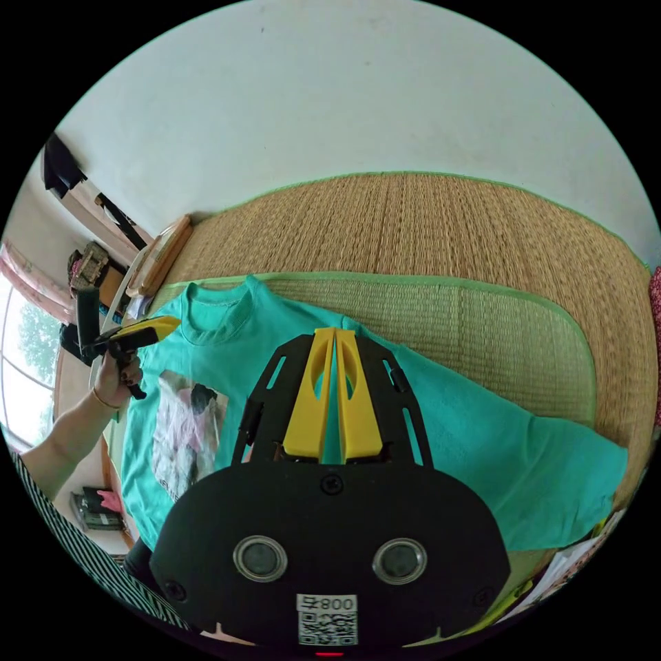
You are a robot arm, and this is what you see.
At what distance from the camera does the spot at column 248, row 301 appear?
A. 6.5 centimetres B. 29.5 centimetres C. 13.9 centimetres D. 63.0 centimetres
B
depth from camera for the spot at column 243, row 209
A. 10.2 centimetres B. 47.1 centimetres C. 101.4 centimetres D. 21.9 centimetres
B
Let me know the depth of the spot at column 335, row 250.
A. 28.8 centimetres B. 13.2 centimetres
A
